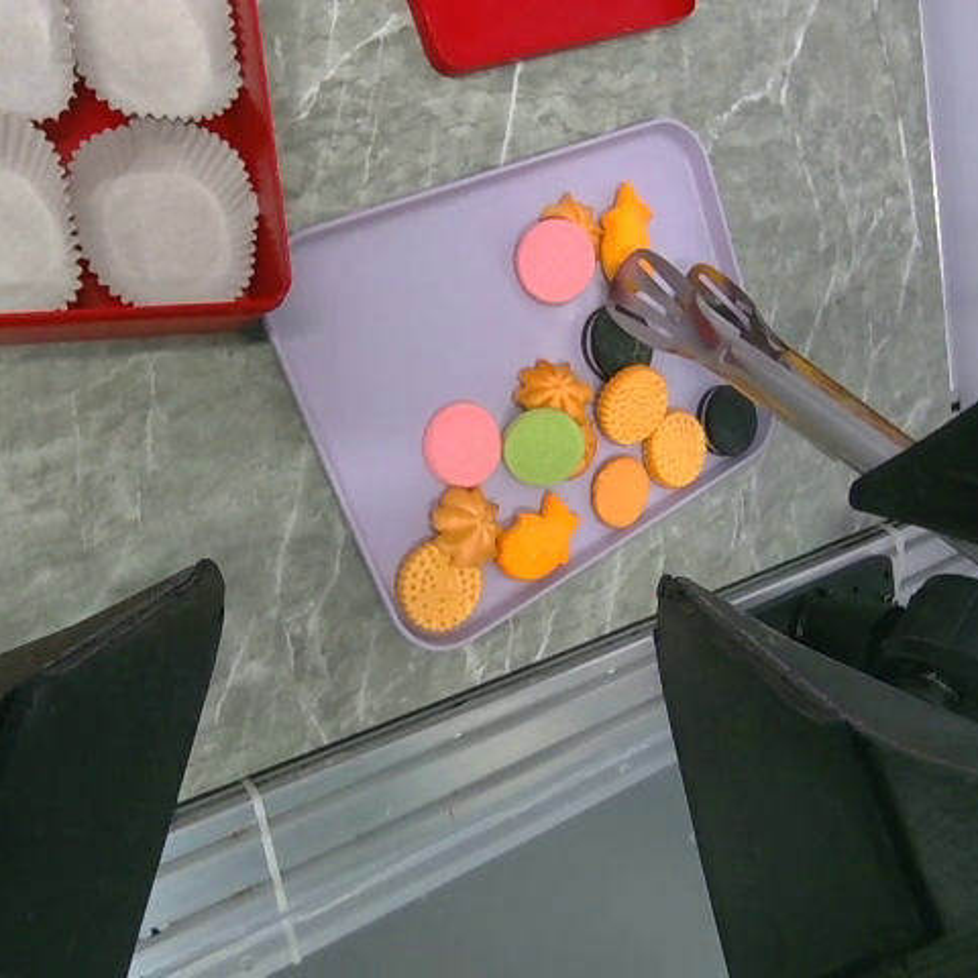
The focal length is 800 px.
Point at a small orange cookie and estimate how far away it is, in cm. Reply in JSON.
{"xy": [677, 447], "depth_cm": 48.9}
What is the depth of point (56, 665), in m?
0.095
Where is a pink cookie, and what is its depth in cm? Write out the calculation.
Position in the image: (555, 253)
Opposite edges: (556, 219), (556, 302)
Span in pixels = 302 - 219 = 83 px
Real span ≈ 4.5 cm
Depth = focal length * real span / span in pixels = 800 * 4.5 / 83 = 43.4 cm
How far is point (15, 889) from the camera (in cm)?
8.3
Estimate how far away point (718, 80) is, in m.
0.515
